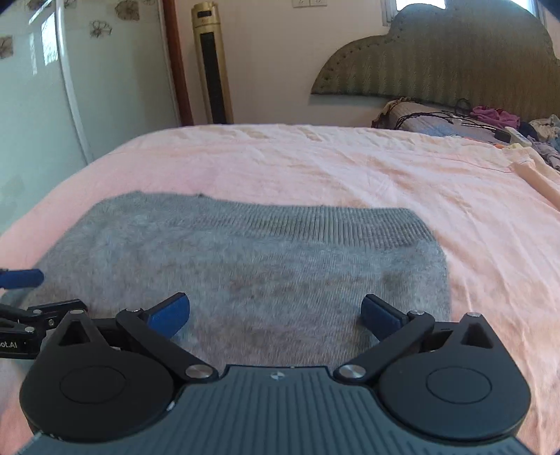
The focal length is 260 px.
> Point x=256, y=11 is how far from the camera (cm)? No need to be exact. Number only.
94
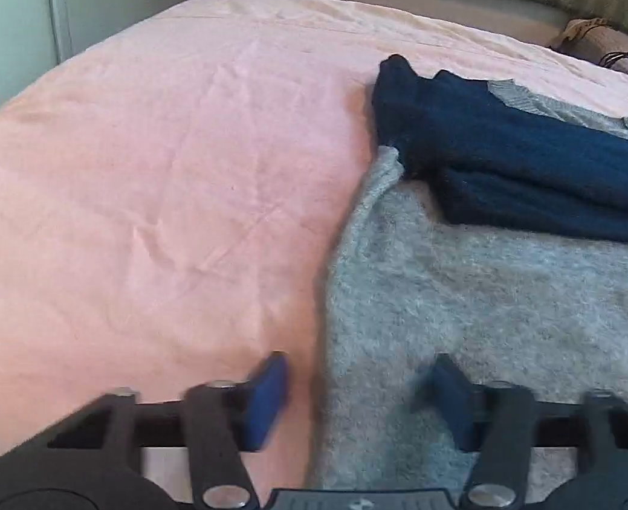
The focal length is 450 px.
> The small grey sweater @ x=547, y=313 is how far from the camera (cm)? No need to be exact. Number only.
17
